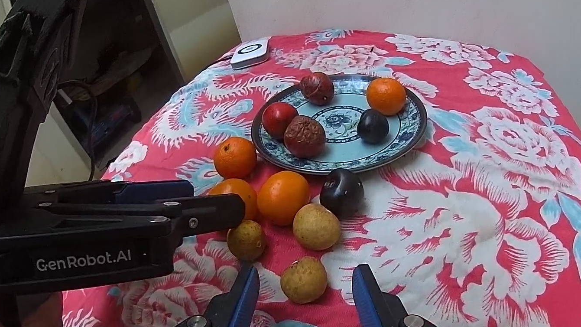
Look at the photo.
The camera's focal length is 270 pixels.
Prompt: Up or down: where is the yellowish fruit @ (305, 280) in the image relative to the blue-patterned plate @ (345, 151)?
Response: Down.

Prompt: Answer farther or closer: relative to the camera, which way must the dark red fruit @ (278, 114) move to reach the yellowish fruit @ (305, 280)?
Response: Closer.

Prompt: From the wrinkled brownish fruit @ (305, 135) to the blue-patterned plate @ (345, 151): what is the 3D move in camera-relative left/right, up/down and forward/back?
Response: Right by 3.1 cm; down by 0.8 cm; forward by 1.5 cm.

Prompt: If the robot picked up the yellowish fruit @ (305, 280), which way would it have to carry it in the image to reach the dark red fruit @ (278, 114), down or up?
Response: Up.

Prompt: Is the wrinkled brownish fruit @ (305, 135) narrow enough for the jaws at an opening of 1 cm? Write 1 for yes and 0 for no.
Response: 0

